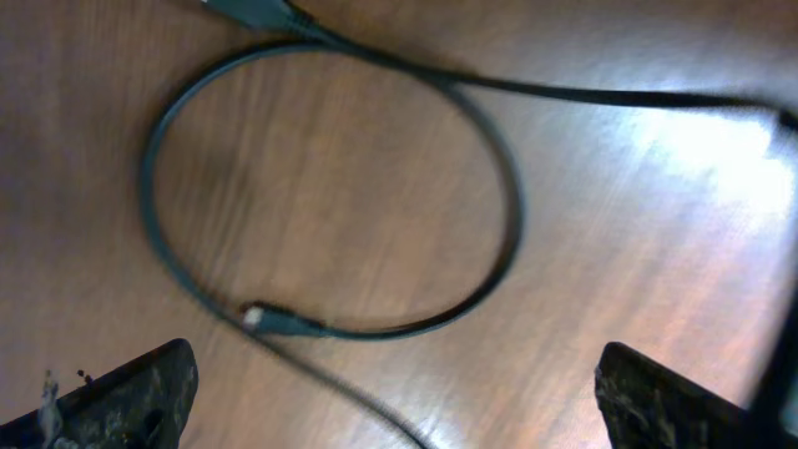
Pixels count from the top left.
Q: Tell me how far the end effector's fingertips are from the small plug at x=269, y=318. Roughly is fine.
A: About 16 centimetres.
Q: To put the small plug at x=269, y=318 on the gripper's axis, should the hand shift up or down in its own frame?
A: Down.
